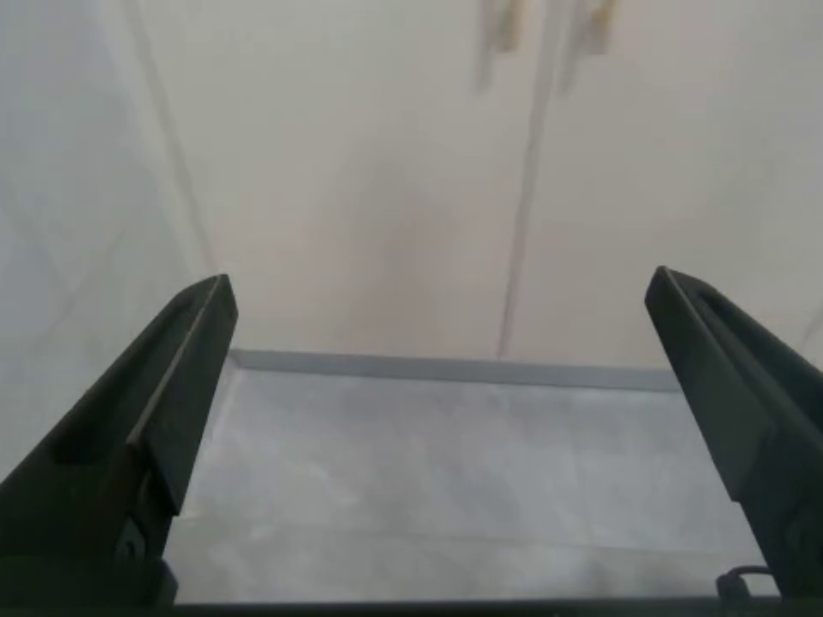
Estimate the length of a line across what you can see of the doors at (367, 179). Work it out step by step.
True size ≈ 36.1 cm
Edge pixels: (192, 179), (522, 179)
Size in pixels = 522 - 192 = 330 px
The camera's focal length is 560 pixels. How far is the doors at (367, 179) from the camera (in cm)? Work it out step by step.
Distance from the camera = focal length · true size / size in pixels = 560 · 36.1 / 330 = 61.3 cm
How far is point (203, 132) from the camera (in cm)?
57.8
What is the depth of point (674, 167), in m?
0.56
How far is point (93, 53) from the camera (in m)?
0.51
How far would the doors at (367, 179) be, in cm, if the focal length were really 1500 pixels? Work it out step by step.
Distance from the camera = focal length · true size / size in pixels = 1500 · 36.1 / 330 = 164.1 cm
